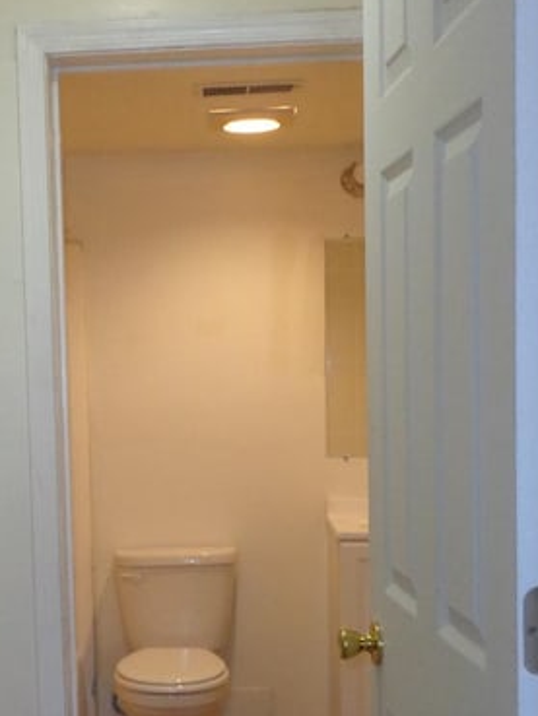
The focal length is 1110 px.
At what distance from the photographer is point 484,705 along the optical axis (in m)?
1.18

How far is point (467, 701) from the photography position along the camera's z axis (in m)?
1.24

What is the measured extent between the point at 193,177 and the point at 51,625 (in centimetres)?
218

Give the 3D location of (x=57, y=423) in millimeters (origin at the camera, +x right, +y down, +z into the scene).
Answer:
(-491, 153, 2541)

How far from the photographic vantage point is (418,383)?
4.78 feet

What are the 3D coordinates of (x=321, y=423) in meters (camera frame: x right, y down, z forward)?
(0.19, 0.25, 4.21)

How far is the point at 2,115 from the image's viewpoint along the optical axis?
2.52m

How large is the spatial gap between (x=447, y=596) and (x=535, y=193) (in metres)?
0.50

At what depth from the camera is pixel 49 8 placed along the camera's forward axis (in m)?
2.51

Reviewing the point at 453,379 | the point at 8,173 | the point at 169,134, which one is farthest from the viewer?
the point at 169,134

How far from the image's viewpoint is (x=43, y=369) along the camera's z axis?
8.23 feet

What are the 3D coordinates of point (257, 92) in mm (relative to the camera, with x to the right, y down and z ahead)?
(-43, -791, 3437)

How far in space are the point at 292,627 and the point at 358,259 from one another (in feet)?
4.62

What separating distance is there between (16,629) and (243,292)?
2.00 metres

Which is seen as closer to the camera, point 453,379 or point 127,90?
point 453,379

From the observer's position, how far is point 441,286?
4.47 feet

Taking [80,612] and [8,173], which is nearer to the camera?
[8,173]

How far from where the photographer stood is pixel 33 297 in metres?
2.51

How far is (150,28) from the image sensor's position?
8.23 ft

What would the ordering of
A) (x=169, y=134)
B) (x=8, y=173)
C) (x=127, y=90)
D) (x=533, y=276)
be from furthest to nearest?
(x=169, y=134) > (x=127, y=90) > (x=8, y=173) > (x=533, y=276)

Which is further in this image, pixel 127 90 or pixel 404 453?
pixel 127 90

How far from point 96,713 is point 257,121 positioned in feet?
7.35

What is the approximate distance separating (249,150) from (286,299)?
1.86ft
